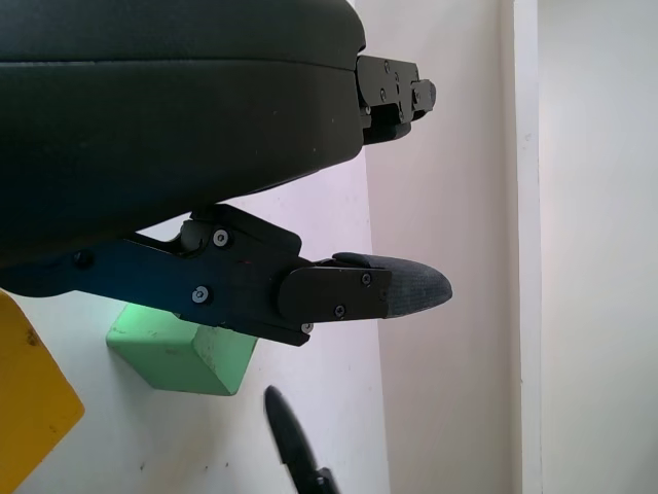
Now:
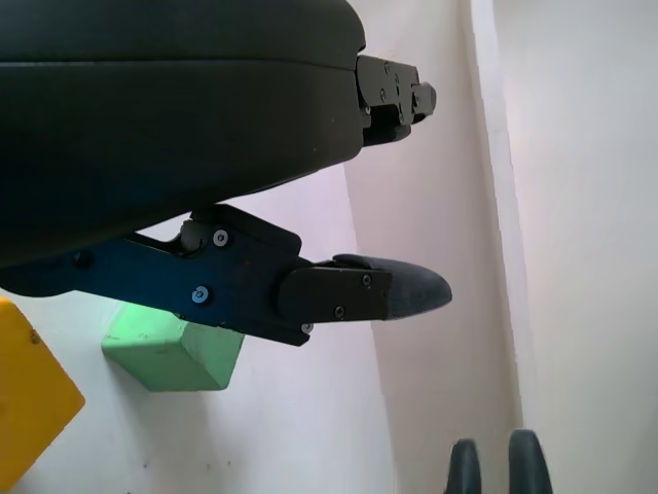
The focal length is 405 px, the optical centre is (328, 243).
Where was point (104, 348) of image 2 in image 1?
[108, 341]
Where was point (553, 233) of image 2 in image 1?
[572, 247]
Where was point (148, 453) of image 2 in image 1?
[146, 453]
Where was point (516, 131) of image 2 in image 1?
[545, 139]
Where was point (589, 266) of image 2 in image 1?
[606, 284]
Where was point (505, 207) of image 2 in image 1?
[528, 217]
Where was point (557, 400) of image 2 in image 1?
[559, 418]
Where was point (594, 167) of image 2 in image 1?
[623, 183]
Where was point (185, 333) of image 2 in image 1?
[197, 335]
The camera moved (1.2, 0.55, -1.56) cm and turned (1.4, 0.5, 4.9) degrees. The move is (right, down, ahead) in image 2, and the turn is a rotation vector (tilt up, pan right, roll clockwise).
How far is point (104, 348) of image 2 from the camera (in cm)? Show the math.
Match in image 1: (108, 341)
Lens distortion: small
Corrected for the turn = (108, 341) rotated by (-1.4, -0.5, -4.9) degrees = (112, 371)
Shift in y = 371 - 348 = 23 px
Pixels from centre = 371 - 243 = 128 px
Depth = (focal length * move down - pixels from centre * move ahead) / shift = (405 * 0.55 - 128 * (-1.56)) / 23 = (222.75 - (-199.68)) / 23 = 422.43 / 23 = 18.4 cm
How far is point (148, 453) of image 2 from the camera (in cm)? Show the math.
Match in image 1: (146, 453)
Lens distortion: small
Corrected for the turn = (146, 453) rotated by (-1.4, -0.5, -4.9) degrees = (159, 482)
Shift in y = 482 - 453 = 29 px
Pixels from centre = 482 - 243 = 239 px
Depth = (focal length * move down - pixels from centre * move ahead) / shift = (405 * 0.55 - 239 * (-1.56)) / 29 = (222.75 - (-372.84)) / 29 = 595.59 / 29 = 20.5 cm
